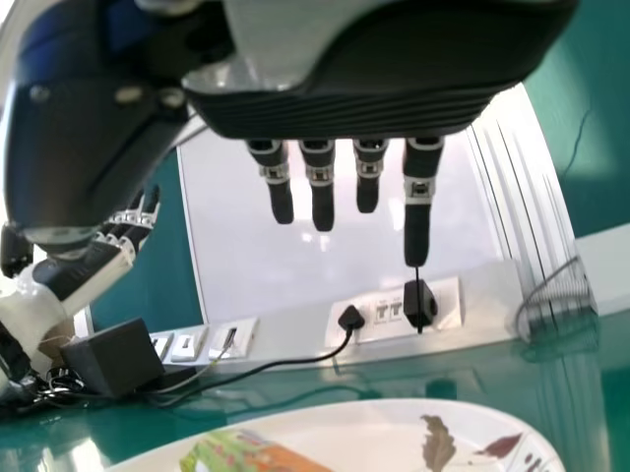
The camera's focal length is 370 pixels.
The spot at pixel x=466, y=177 vs the spot at pixel x=385, y=371: is the first one farther from the camera? Return a boolean.
=> True
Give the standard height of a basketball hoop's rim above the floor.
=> 10 feet (about 3.05 m)
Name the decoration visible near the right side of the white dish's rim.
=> A leaf or floral pattern
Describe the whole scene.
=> A black robotic hand with its fingers pointing down fills the top of the view, and another robotic hand is visible at the left. Below are a shiny green surface with a pale dish on it, and behind that a white panel with power sockets, plugs and black cables. The walls on either side are green.
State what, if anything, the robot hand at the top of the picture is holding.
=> The hand does not appear to be holding anything.
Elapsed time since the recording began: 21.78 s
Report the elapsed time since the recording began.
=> 21.78 s
